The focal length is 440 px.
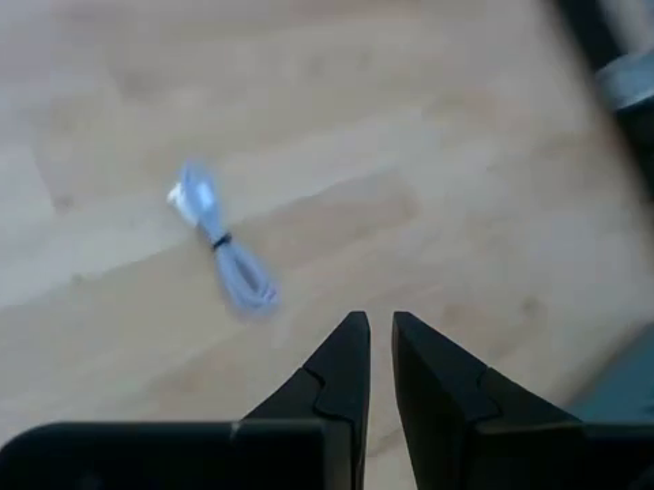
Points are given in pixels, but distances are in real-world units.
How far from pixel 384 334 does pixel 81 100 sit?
27.2 cm

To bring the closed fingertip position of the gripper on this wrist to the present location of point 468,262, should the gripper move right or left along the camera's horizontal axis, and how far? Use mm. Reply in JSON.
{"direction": "right", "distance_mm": 110}

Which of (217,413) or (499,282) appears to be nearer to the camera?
(217,413)

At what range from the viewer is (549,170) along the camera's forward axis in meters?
0.437

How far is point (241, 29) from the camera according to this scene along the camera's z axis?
355 mm

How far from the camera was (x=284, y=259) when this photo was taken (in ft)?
1.069

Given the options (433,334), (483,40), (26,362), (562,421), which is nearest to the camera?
(562,421)

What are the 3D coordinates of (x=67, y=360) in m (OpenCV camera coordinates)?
(-0.156, 0.069, 0.266)

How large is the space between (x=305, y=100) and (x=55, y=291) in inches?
8.96

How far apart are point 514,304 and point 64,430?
400mm

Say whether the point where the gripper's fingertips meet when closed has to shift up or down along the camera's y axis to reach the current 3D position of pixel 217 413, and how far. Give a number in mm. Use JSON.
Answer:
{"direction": "down", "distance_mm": 90}

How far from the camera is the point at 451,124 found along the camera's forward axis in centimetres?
40.7

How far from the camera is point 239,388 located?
0.970 ft

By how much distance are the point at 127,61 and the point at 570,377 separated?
447 millimetres

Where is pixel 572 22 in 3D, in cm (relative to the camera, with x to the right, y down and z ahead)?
(27.5, -24.9, 48.5)

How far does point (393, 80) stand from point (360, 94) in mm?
39

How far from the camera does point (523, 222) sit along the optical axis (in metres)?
0.411

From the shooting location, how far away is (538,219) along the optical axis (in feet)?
1.373

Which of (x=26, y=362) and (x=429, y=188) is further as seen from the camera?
(x=429, y=188)

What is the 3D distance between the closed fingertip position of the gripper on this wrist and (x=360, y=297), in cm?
23.1

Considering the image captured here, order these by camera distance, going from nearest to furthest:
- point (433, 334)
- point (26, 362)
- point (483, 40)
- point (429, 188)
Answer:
1. point (433, 334)
2. point (26, 362)
3. point (429, 188)
4. point (483, 40)

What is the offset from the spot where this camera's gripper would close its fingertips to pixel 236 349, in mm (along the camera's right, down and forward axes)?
(-74, 51, 192)

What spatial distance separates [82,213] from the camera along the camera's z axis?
0.942 ft

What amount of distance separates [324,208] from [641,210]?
0.369 m

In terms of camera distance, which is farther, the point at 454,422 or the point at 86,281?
the point at 86,281

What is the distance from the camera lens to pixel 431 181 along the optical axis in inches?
15.18

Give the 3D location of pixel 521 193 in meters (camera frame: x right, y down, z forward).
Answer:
(0.186, -0.049, 0.418)
